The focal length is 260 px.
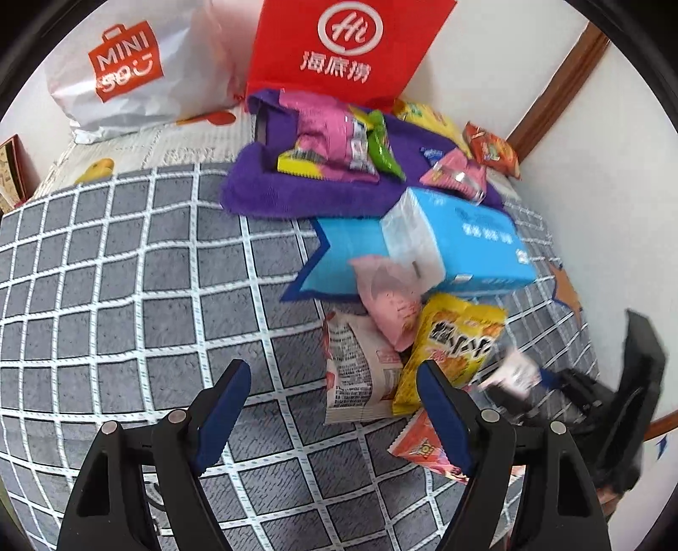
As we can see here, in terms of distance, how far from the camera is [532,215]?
17.34 inches

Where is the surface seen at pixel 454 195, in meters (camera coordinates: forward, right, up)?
(0.313, 0.164, 0.137)

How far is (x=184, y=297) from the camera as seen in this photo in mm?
156

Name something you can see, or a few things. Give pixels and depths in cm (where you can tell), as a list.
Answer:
- red paper bag [343, 46]
- white Miniso bag [126, 68]
- yellow packet [453, 343]: 15.4 cm
- pale pink packet [390, 296]: 18.0 cm
- white-and-red packet [360, 373]: 14.8 cm
- blue tissue box [461, 241]: 18.5 cm

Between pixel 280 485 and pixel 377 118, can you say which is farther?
pixel 377 118

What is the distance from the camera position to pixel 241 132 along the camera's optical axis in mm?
256

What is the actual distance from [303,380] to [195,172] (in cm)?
20.2

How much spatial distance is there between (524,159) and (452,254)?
0.687 meters

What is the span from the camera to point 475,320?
0.154 metres

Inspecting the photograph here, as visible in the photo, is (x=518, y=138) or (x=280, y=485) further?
(x=518, y=138)

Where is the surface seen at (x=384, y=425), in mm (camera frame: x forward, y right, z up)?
(157, 34, -88)

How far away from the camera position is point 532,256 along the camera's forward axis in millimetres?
344

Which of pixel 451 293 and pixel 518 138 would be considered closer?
pixel 451 293

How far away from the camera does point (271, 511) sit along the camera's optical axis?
0.112 metres

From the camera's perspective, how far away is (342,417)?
135 mm

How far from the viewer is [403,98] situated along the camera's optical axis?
0.369m

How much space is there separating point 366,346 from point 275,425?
0.075 m

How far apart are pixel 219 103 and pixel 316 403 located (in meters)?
0.376
